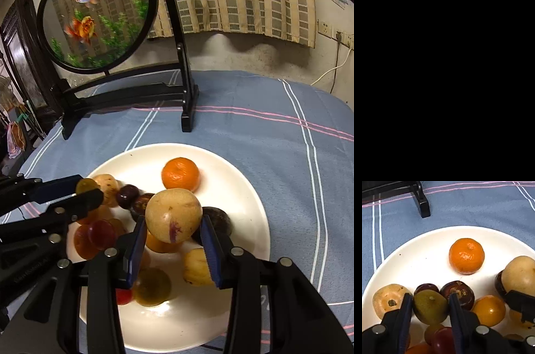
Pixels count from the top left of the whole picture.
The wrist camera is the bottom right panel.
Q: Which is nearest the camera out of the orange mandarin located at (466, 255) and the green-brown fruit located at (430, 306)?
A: Should be the green-brown fruit.
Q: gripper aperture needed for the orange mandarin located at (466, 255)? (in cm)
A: Roughly 4.5 cm.
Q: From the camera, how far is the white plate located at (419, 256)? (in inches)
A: Close to 8.7 in.
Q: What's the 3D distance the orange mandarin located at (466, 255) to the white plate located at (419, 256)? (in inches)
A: roughly 2.5 in
